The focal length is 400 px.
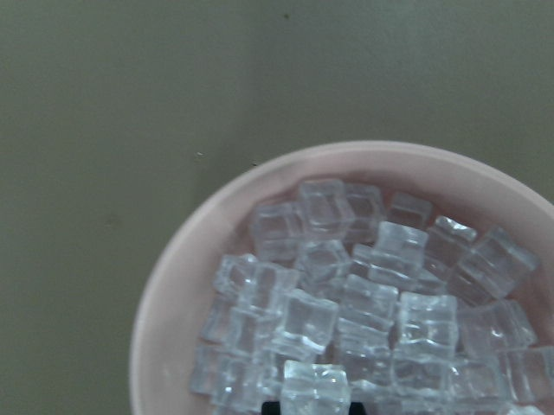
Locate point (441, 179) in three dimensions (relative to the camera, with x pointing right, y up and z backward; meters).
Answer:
(0.095, 0.016, -0.234)

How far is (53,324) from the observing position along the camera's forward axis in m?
0.301

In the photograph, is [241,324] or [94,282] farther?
[94,282]

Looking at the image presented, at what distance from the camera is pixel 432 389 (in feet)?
0.661

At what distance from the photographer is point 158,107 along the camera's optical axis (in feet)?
0.951

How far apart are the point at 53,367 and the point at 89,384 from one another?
0.107 feet

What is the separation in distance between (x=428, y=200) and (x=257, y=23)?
16.8cm

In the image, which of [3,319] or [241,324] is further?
[3,319]

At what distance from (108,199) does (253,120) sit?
12.1 cm

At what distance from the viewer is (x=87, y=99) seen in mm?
298

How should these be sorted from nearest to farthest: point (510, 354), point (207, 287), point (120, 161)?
point (510, 354)
point (207, 287)
point (120, 161)

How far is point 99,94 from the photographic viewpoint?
0.296 metres

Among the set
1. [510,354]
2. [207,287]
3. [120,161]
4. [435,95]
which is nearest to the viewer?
[510,354]

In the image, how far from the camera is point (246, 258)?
229 millimetres

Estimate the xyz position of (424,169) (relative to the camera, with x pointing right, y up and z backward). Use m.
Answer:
(0.087, 0.022, -0.237)

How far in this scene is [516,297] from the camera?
0.210 metres

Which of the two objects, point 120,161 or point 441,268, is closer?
point 441,268

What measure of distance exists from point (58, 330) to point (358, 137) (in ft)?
0.858

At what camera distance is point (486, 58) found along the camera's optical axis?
10.19 inches

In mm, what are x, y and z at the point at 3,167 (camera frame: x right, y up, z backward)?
(-211, 30, -307)

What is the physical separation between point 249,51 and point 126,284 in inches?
7.41

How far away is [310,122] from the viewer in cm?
27.2

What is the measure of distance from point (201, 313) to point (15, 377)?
18.4 centimetres
